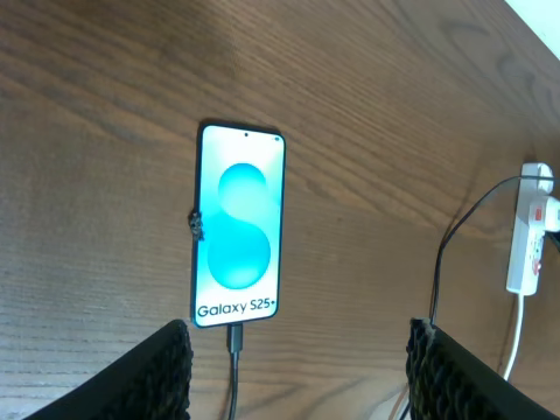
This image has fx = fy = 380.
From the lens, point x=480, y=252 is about 0.516 meters away.
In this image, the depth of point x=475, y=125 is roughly 0.497 meters.
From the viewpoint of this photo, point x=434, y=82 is 0.446 meters away.
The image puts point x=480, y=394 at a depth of 0.060 meters.
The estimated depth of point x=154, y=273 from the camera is 0.282 meters.
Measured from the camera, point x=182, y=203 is 0.291 meters away.
